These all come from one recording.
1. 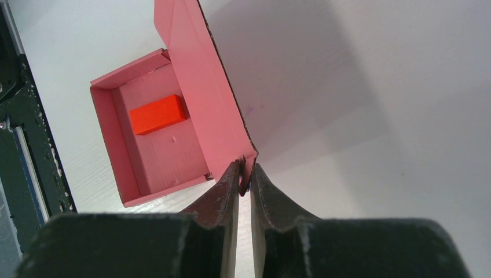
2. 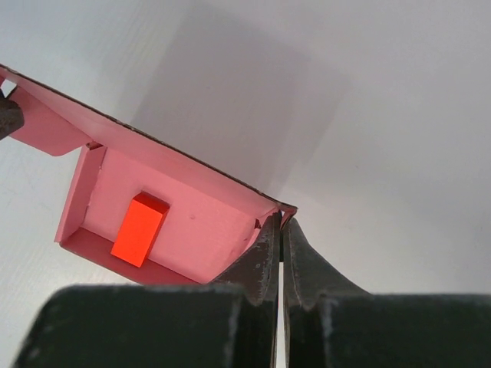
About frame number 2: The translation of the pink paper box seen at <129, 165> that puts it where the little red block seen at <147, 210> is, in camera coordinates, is 2 cm to the right, 3 cm down and 1 cm back.
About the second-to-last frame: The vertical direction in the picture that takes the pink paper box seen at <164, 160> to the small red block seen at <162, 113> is up.
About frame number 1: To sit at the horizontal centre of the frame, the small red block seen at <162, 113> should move right.
